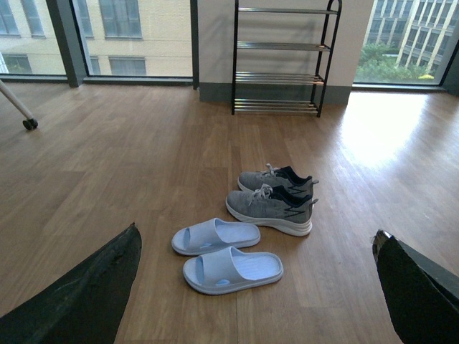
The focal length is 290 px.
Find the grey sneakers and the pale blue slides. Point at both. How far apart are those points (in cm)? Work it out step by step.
Grey sneakers: at (270, 204), depth ≈ 76.7 cm
Pale blue slides: at (215, 236), depth ≈ 67.8 cm
Difference in the image plane ≈ 15.8 cm
Depth difference = 76.7 - 67.8 = 8.9 cm
Distance = √(difference in the image plane² + depth difference²) = √(15.8² + 8.9²) = 18.1 cm
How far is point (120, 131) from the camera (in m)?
1.318
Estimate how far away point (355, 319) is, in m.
0.571
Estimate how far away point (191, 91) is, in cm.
189.6
